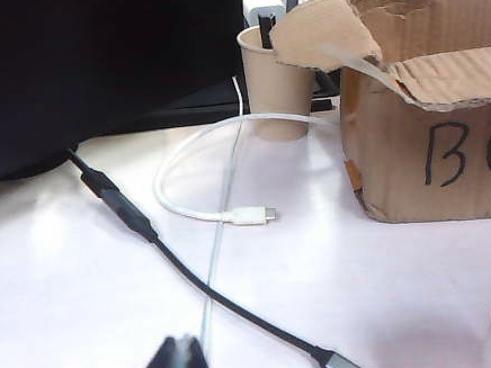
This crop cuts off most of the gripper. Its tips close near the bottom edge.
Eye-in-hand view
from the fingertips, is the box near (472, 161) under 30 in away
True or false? True.
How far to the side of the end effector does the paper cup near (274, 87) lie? Right by 4.1 cm.
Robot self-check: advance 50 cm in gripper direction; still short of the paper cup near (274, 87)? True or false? False.
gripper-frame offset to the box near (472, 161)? Right by 16.6 cm; down by 9.3 cm; forward by 23.2 cm.
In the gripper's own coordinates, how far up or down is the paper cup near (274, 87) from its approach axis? Down by 9.0 cm.
